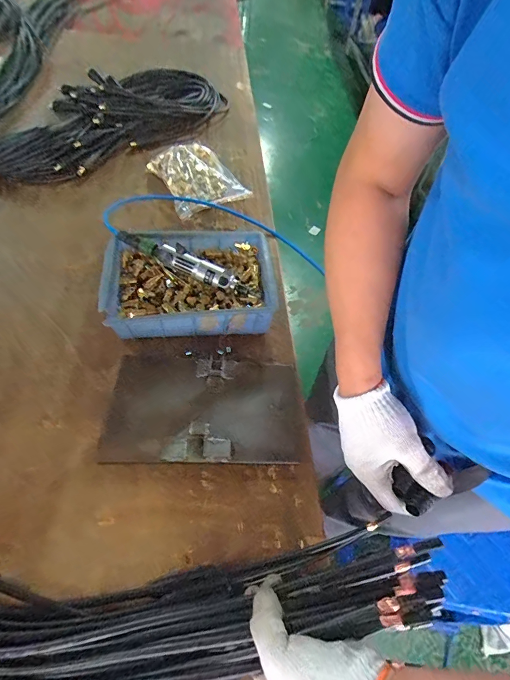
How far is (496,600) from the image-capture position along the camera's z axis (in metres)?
0.78

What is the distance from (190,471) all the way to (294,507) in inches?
6.31

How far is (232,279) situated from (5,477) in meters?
0.46

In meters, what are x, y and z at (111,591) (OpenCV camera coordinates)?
(-0.178, 0.312, 0.453)

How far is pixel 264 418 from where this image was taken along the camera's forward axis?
589mm

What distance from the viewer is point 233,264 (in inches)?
29.20

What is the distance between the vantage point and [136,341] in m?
0.66

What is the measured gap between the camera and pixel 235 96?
3.944 ft

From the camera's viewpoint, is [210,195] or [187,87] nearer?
[210,195]

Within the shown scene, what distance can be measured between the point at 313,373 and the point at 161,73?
1263mm

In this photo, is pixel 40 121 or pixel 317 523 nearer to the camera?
pixel 317 523

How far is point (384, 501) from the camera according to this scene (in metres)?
0.39

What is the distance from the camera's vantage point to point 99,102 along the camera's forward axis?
99.7 centimetres

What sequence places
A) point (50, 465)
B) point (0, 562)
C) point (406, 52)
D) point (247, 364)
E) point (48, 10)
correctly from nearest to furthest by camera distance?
1. point (406, 52)
2. point (0, 562)
3. point (50, 465)
4. point (247, 364)
5. point (48, 10)

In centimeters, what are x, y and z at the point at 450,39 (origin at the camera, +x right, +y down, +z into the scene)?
(12.2, -18.8, 22.9)

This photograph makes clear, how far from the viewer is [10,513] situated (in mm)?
500

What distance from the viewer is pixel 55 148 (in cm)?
87.4

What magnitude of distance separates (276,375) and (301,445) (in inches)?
4.93

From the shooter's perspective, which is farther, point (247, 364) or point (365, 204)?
point (247, 364)

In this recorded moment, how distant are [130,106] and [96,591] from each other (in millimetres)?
1134

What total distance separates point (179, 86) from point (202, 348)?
3.139 ft

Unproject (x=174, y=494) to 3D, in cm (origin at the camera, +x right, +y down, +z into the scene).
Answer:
(-11.5, 22.0, 52.2)

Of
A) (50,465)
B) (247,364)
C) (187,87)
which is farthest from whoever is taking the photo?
(187,87)
